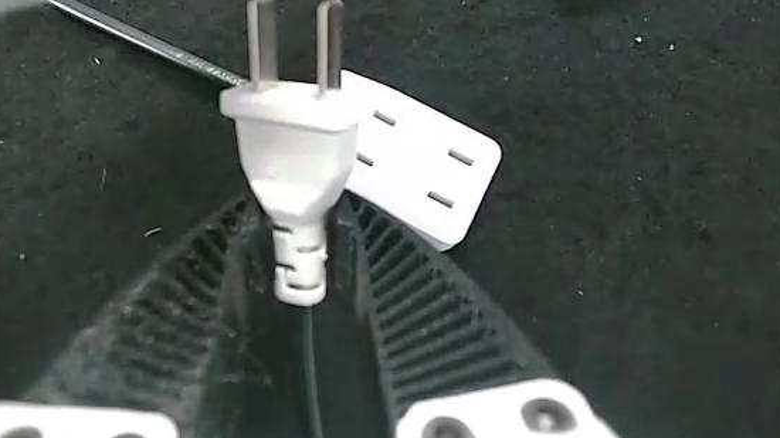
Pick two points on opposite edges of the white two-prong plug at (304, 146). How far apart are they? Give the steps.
True span ≈ 2.2 cm
Edge pixels: (240, 159), (355, 136)
Span in pixels = sqrt((355 - 240)^2 + (159 - 136)^2) = 117 px
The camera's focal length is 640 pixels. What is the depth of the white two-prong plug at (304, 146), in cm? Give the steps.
Distance = focal length * true span / span in pixels = 640 * 2.2 / 117 = 12.0 cm
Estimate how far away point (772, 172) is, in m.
0.181
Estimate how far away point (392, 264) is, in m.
0.107
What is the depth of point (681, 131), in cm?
18.2
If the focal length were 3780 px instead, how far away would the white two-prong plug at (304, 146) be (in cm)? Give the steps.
Distance = focal length * true span / span in pixels = 3780 * 2.2 / 117 = 71.1 cm
